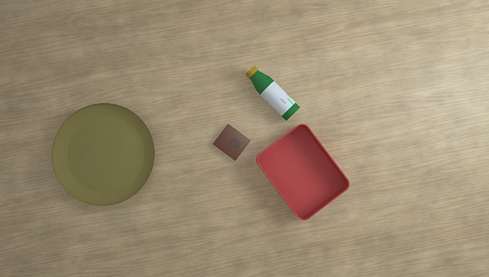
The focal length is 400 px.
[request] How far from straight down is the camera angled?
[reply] Approx. 3°
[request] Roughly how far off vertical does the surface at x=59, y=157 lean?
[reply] Approx. 64°
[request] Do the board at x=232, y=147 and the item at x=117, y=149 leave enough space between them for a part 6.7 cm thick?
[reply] Yep
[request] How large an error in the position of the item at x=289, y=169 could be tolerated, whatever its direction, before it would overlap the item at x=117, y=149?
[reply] Approx. 22.7 cm
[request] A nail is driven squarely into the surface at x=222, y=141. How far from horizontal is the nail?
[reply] Approx. 90°
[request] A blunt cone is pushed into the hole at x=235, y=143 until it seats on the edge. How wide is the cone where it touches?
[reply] Approx. 2.3 cm
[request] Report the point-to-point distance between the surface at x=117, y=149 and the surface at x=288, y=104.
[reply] Approx. 39.8 cm
